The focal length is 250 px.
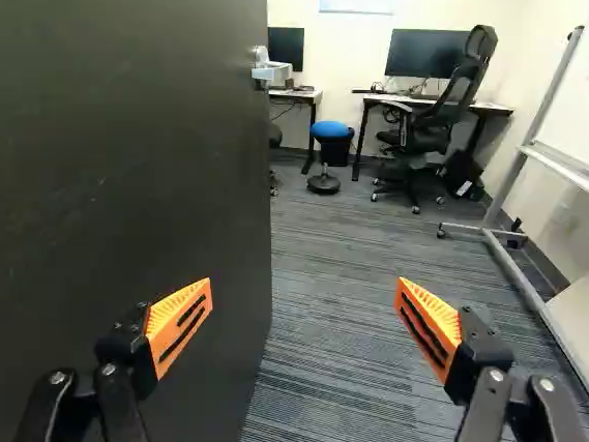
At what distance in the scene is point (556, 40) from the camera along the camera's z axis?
1635 mm

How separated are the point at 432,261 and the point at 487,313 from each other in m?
0.404

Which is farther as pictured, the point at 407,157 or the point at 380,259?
the point at 407,157

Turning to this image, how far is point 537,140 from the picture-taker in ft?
4.235

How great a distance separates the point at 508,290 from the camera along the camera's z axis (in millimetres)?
1336

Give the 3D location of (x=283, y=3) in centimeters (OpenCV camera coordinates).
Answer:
(-11.3, -214.8, 247.3)

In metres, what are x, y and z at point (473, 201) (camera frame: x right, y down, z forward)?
(1.671, -0.184, 2.270)

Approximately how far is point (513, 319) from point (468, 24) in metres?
2.563

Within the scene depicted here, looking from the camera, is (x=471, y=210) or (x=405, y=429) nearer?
(x=405, y=429)

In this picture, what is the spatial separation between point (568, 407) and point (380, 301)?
127.1 centimetres

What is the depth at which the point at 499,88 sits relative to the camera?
91.04 inches

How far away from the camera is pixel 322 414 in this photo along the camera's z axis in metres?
0.826

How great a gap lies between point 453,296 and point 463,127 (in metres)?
2.061

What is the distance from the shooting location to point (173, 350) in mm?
140

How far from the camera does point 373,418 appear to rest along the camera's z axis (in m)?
0.820

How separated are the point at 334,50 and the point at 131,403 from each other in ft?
10.174

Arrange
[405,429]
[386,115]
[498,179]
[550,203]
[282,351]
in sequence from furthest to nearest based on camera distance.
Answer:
[386,115], [498,179], [550,203], [282,351], [405,429]

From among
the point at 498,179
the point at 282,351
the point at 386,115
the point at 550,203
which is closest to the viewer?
the point at 282,351

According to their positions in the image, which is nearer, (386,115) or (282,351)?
(282,351)

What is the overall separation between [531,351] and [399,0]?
2.877 meters

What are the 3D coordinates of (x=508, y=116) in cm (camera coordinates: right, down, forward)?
(183.9, -89.9, 208.8)

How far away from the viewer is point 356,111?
2.794 meters

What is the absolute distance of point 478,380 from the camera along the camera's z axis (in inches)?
3.84
